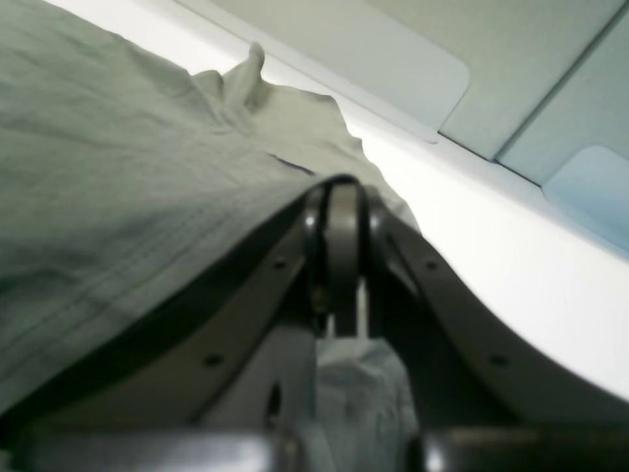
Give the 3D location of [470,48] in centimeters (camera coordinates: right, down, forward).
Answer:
(20.8, -24.9, 45.6)

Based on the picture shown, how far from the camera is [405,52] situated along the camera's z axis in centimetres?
48.1

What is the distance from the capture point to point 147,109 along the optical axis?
28.7 centimetres

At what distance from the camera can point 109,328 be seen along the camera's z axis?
0.539ft

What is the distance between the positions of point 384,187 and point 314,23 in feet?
0.941

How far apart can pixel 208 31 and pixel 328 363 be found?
16.64 inches

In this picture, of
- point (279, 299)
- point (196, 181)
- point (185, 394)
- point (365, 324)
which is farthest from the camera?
point (196, 181)

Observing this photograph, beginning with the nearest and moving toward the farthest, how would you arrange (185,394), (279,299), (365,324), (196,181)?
(185,394)
(279,299)
(365,324)
(196,181)

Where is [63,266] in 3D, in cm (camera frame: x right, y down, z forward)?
(-11.7, 1.4, 18.1)

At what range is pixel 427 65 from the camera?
1.587 feet

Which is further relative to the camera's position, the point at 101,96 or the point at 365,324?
the point at 101,96

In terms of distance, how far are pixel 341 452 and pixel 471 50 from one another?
1.618ft

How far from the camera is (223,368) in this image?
5.7 centimetres

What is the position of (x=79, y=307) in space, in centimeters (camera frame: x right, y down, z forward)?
(-10.2, 3.2, 16.9)

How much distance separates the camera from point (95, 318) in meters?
0.167

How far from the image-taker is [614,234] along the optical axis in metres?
0.535

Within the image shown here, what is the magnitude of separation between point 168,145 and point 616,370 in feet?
1.370

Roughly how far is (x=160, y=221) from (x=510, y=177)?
0.513m

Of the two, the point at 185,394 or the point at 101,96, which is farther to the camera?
the point at 101,96

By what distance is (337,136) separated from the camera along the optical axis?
1.246ft

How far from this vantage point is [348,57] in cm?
50.4

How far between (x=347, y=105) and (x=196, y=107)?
21.3 centimetres

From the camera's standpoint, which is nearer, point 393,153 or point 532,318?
point 532,318
